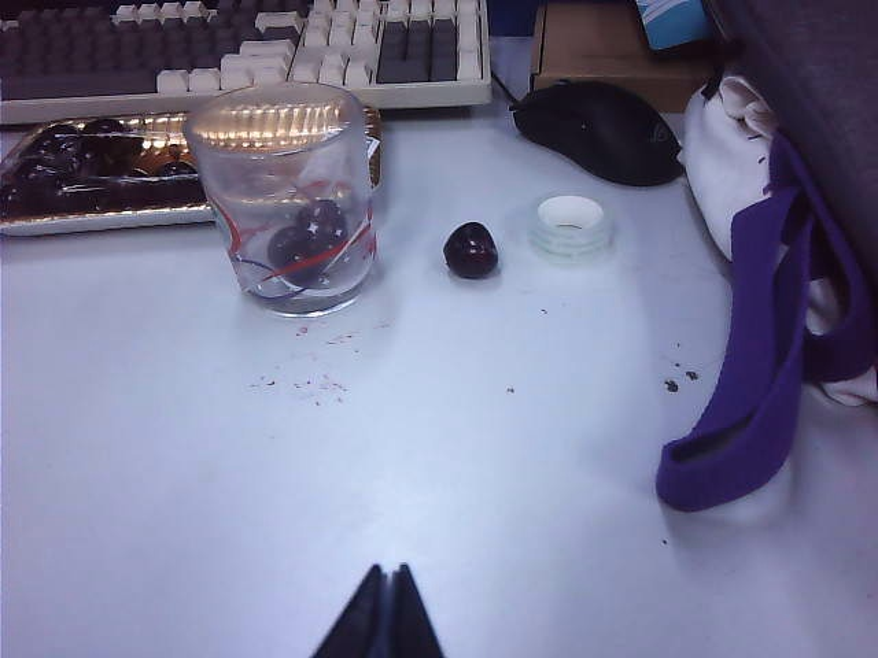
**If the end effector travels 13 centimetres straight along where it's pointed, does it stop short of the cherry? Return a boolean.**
True

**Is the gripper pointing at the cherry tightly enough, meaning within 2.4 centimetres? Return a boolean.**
False

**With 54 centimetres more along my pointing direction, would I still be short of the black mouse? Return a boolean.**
False

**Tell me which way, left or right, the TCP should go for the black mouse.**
right

